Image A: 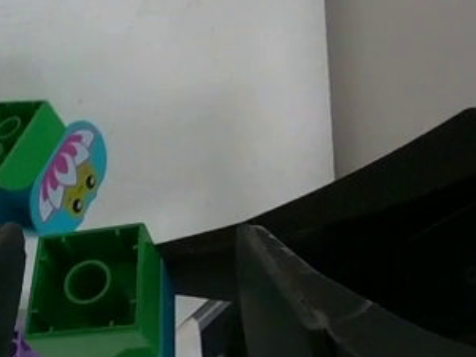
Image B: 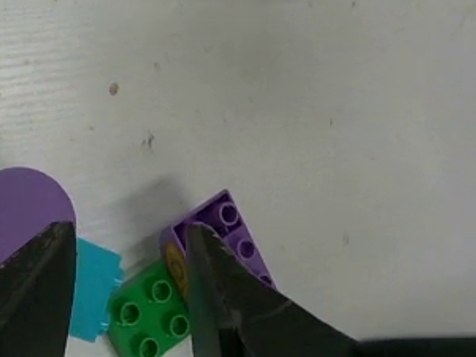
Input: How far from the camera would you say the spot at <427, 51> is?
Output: About 15.2 inches
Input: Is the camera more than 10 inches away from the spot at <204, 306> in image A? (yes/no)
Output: Yes
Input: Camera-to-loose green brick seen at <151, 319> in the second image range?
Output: About 9.6 inches
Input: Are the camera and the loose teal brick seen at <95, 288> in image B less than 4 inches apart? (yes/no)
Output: No
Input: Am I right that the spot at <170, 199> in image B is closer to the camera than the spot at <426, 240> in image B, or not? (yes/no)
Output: Yes
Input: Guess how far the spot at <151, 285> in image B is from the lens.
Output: About 9.6 inches
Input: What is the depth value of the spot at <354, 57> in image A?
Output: About 29.8 inches
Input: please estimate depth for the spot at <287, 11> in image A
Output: About 24.2 inches
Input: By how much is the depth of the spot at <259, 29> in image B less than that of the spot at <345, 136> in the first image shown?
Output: 18.8 inches
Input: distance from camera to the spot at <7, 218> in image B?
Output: About 7.6 inches
